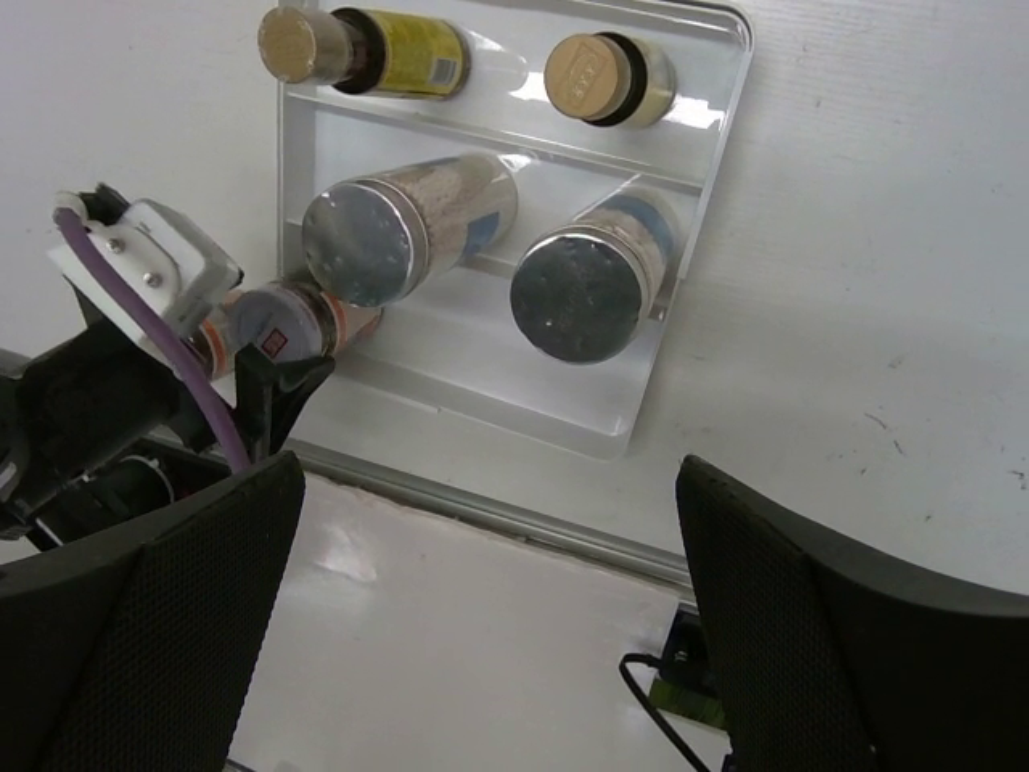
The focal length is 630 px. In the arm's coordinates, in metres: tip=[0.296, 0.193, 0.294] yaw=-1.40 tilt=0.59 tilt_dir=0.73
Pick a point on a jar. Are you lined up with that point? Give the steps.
Jar: at (383, 232)
Going straight down, the gripper lands at: (605, 323)
Error right in the picture ≈ -0.099 m
Error up in the picture ≈ 0.032 m
Picture right, in the arm's axes = (cos(yaw), sin(yaw)) = (cos(-1.40), sin(-1.40)) = (0.170, -0.985)
Picture up, in the arm's axes = (-sin(yaw), cos(yaw)) = (0.985, 0.170)
Move = error right × picture right + error up × picture up = -0.099 × (0.170, -0.985) + 0.032 × (0.985, 0.170) = (0.015, 0.103) m
Target = tip + move = (0.296, 0.193) + (0.015, 0.103) = (0.311, 0.296) m
Distance to move = √(0.015² + 0.103²) = 0.104 m
Lined up (within 0.02 m)? 0.104 ≥ 0.02, so no
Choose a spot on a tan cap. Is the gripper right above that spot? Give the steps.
Tan cap: at (587, 76)
Going straight down, the gripper lands at: (605, 323)
Error right in the picture ≈ -0.010 m
Error up in the picture ≈ 0.092 m
Picture right, in the arm's axes = (cos(yaw), sin(yaw)) = (cos(-1.40), sin(-1.40)) = (0.170, -0.985)
Picture up, in the arm's axes = (-sin(yaw), cos(yaw)) = (0.985, 0.170)
Move = error right × picture right + error up × picture up = -0.010 × (0.170, -0.985) + 0.092 × (0.985, 0.170) = (0.089, 0.025) m
Target = tip + move = (0.296, 0.193) + (0.089, 0.025) = (0.385, 0.218) m
Distance to move = √(0.089² + 0.025²) = 0.092 m
Lined up (within 0.02 m)? 0.092 ≥ 0.02, so no
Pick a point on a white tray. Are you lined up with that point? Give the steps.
White tray: at (447, 349)
Going straight down, the gripper lands at: (605, 323)
Error right in the picture ≈ -0.145 m
Error up in the picture ≈ -0.075 m
Picture right, in the arm's axes = (cos(yaw), sin(yaw)) = (cos(-1.40), sin(-1.40)) = (0.170, -0.985)
Picture up, in the arm's axes = (-sin(yaw), cos(yaw)) = (0.985, 0.170)
Move = error right × picture right + error up × picture up = -0.145 × (0.170, -0.985) + (-0.075) × (0.985, 0.170) = (-0.099, 0.130) m
Target = tip + move = (0.296, 0.193) + (-0.099, 0.130) = (0.197, 0.323) m
Distance to move = √((-0.099)² + 0.130²) = 0.163 m
Lined up (within 0.02 m)? 0.163 ≥ 0.02, so no
